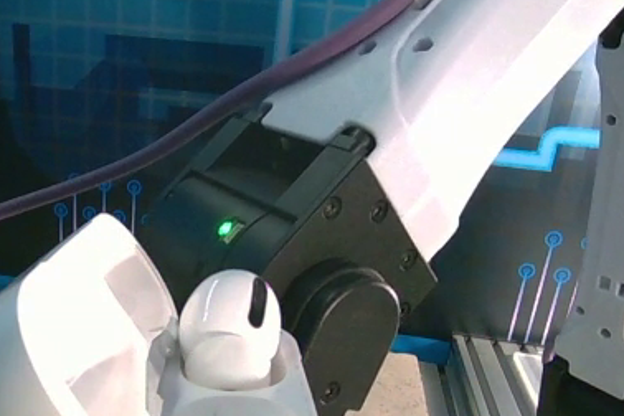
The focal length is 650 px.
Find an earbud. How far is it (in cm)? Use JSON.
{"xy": [231, 317], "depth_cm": 8.2}
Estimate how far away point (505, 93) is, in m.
0.196
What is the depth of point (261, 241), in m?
0.168
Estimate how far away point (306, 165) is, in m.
0.180
